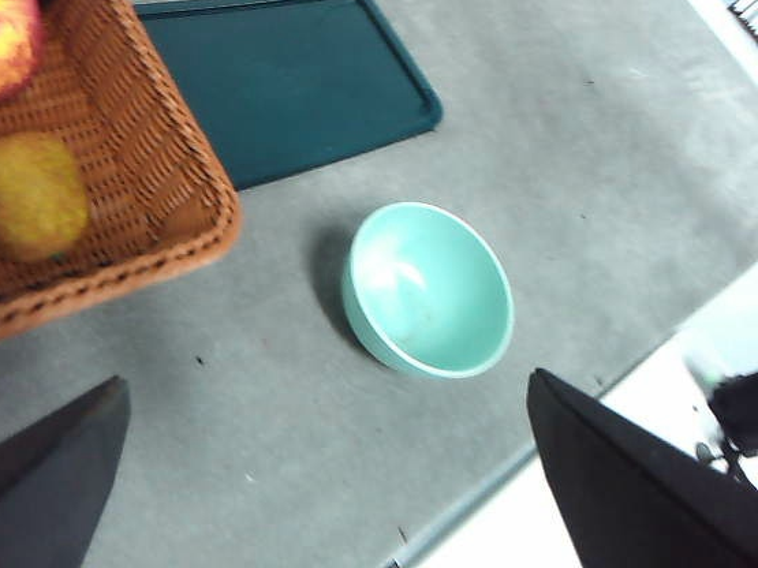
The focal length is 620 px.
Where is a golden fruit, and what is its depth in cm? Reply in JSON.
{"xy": [30, 197], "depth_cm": 31.2}
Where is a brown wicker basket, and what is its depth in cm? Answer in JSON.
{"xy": [150, 131], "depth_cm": 37.7}
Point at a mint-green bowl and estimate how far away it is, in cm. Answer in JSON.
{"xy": [430, 290], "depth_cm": 45.7}
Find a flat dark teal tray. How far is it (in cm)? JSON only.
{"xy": [280, 77], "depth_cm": 49.6}
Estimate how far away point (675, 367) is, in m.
0.54
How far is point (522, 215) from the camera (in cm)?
54.9
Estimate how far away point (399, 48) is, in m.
0.57
